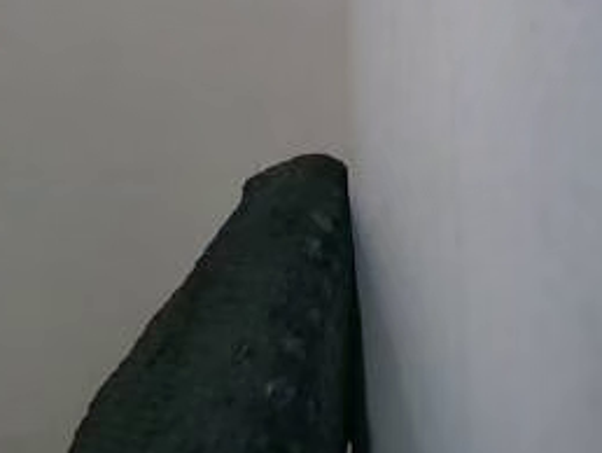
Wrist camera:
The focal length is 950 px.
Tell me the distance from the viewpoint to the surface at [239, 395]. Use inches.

2.6 inches from the camera.

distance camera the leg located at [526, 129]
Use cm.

The leg located at [526, 129] sits about 7.8 centimetres away.

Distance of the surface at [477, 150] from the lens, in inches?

3.1 inches.

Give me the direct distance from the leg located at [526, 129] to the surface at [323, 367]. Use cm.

~2.5 centimetres

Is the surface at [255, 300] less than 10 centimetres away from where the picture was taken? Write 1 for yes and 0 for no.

1

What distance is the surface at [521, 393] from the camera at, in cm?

Somewhere near 7.7 centimetres.

